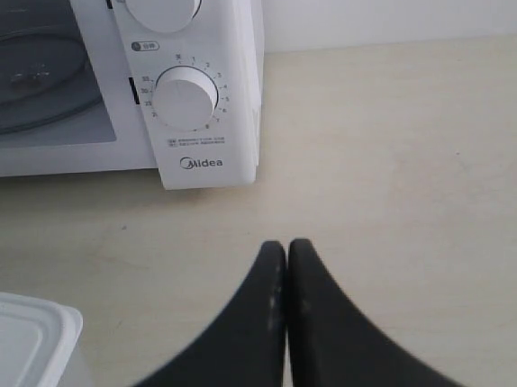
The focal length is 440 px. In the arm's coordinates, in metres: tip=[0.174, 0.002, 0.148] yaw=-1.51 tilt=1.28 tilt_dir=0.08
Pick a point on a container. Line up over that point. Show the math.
Container: at (27, 338)
Spot straight below the gripper: below the picture
Error right in the picture: about -0.127 m
Error up in the picture: about 0.040 m
Picture right, in the arm's axes = (cos(yaw), sin(yaw)) = (cos(-1.51), sin(-1.51)) = (0.061, -0.998)
Picture up, in the arm's axes = (-sin(yaw), cos(yaw)) = (0.998, 0.061)
Move = error right * picture right + error up * picture up = -0.127 * (0.061, -0.998) + 0.040 * (0.998, 0.061) = (0.032, 0.129) m
Goal = tip + move = (0.174, 0.002) + (0.032, 0.129) = (0.206, 0.131) m
Distance to move = sqrt(0.032^2 + 0.129^2) = 0.133 m
Already lined up (within 0.02 m)? 0.133 >= 0.02, so no
